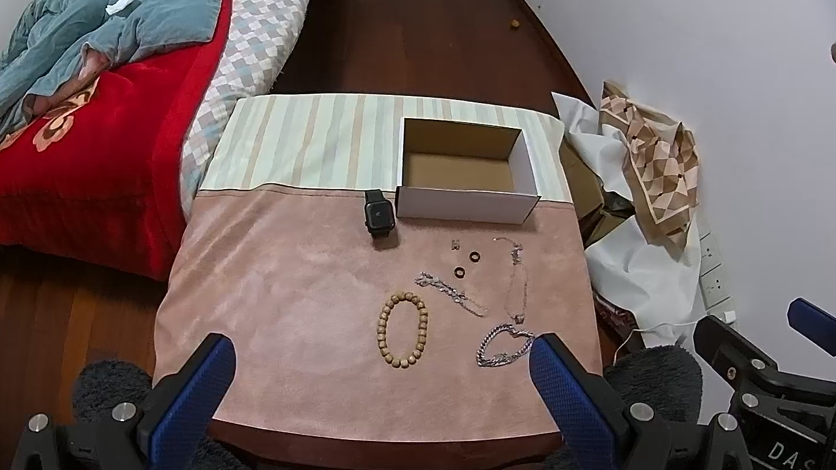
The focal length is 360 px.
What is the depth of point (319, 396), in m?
0.36
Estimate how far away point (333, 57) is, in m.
1.35
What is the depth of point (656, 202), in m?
0.70
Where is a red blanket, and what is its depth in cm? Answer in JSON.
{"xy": [88, 145], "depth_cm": 46.5}
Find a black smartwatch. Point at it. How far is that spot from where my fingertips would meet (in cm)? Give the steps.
Where the fingertips would meet: at (380, 324), depth ~ 13.1 cm
Black smartwatch: at (380, 212), depth ~ 42.1 cm
Forward = object depth - fingertip depth = 42.1 - 13.1 = 29.0 cm
Right of the fingertips ~ -0.1 cm
Down from the fingertips ~ -5.7 cm
Straight-line distance = sqrt(forward**2 + right**2 + down**2) = sqrt(29.0**2 + (-0.1)**2 + (-5.7)**2) = 29.6 cm
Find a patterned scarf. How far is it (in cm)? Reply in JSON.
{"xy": [652, 163], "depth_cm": 73.5}
